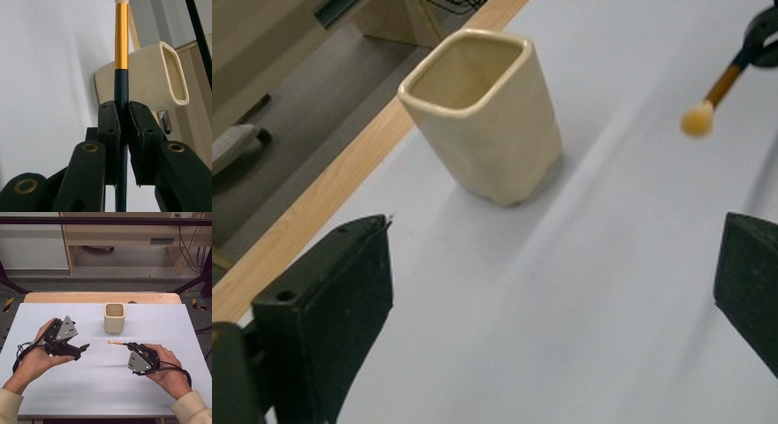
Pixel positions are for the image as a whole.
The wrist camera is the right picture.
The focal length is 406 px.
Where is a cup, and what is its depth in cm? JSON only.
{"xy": [481, 114], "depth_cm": 24.9}
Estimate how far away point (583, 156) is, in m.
0.338
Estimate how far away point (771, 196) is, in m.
0.270
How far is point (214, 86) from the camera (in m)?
1.137
